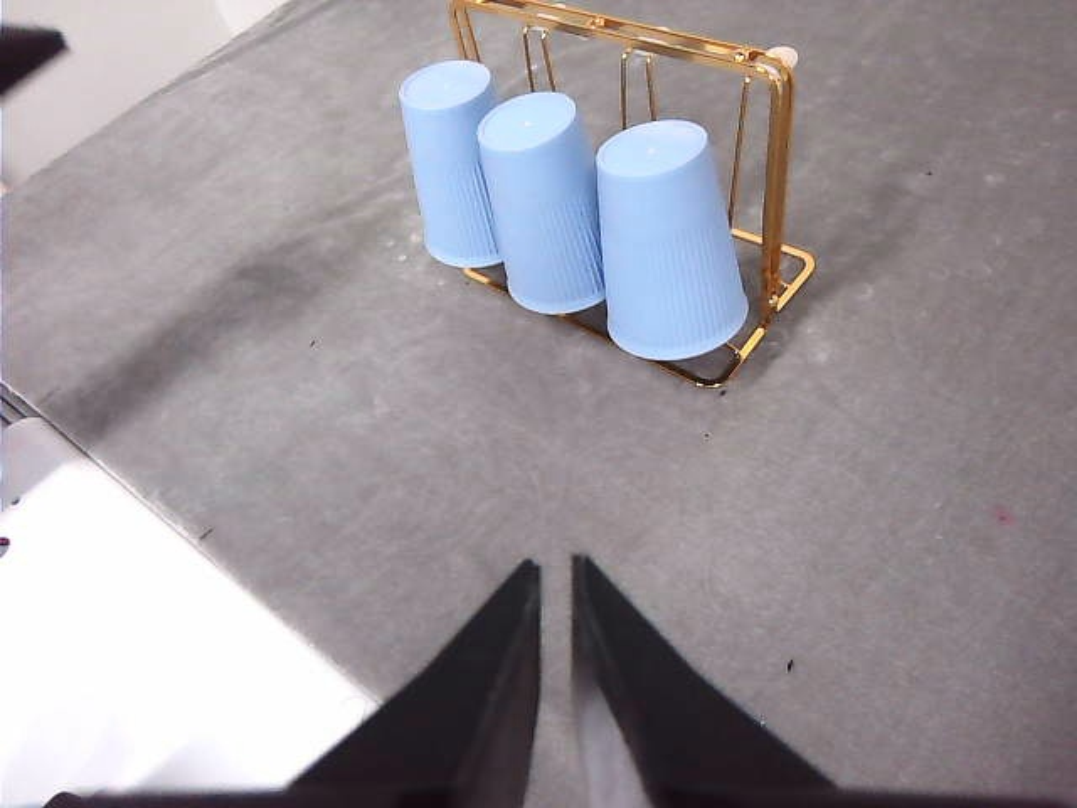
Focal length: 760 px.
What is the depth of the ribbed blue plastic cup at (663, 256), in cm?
39.9
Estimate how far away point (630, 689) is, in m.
0.08
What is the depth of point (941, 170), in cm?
54.0
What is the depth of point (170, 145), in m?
0.79
